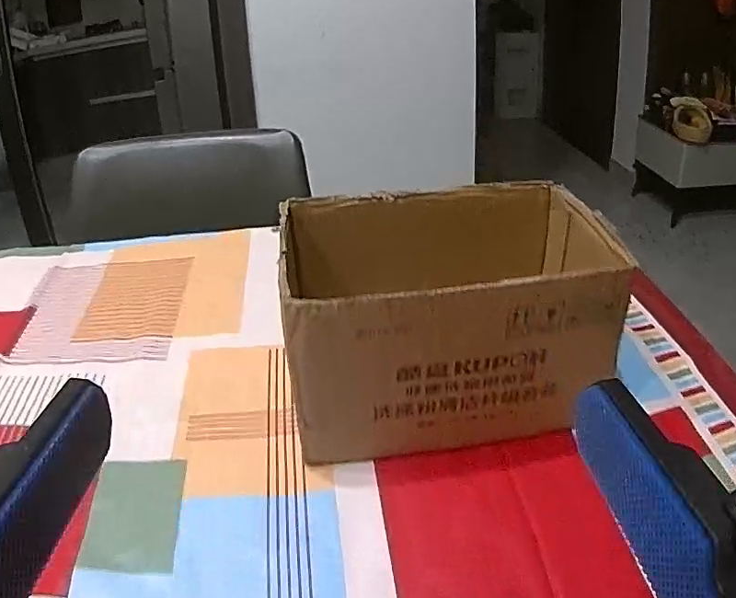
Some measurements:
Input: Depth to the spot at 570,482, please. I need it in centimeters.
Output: 38.6 cm
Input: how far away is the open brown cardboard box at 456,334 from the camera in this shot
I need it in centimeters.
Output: 35.0 cm
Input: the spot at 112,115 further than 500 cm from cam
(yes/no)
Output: no
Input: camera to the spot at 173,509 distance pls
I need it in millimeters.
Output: 378 mm
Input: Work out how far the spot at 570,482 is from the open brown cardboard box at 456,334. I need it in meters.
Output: 0.154 m
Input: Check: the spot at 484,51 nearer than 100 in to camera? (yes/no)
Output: no
